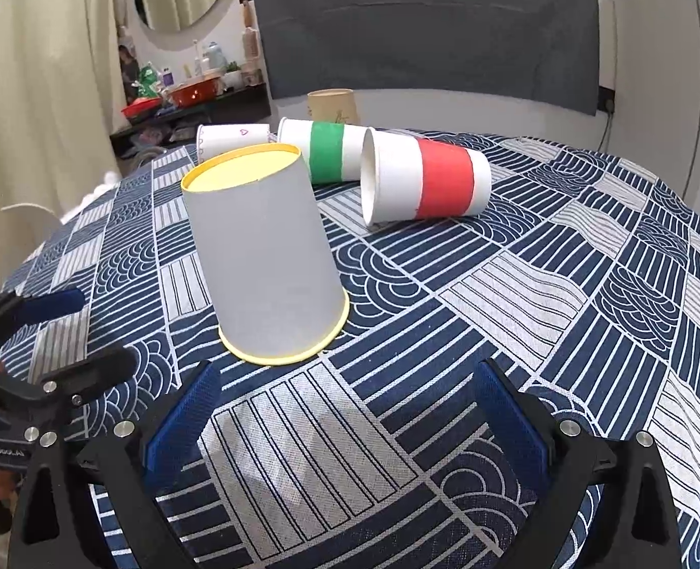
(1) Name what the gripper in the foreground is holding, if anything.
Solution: Nothing
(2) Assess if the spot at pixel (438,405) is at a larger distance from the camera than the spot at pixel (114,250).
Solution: No.
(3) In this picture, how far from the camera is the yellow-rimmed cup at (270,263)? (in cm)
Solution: 12.0
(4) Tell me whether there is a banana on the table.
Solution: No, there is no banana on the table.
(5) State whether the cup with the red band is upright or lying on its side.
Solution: The cup with the red band is lying on its side.
